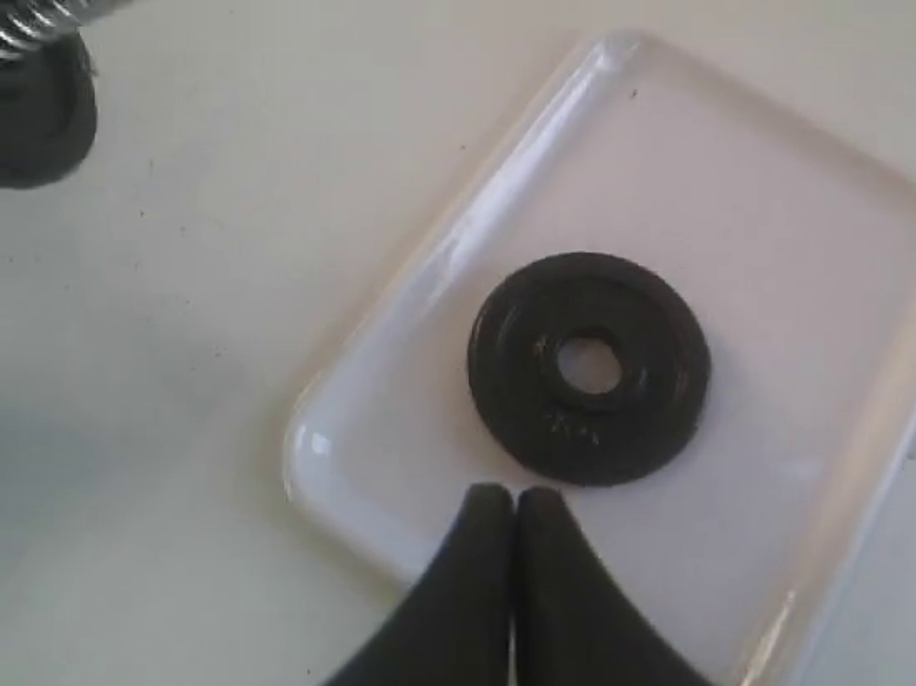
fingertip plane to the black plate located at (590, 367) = 7.7 inches.
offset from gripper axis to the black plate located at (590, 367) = Right 1.0 inches, down 1.6 inches.
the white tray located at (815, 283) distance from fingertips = 10.2 inches.
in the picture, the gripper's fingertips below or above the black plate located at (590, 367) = Below.
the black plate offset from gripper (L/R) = Right 1.0 inches.
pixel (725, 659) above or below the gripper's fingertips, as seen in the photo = Below.
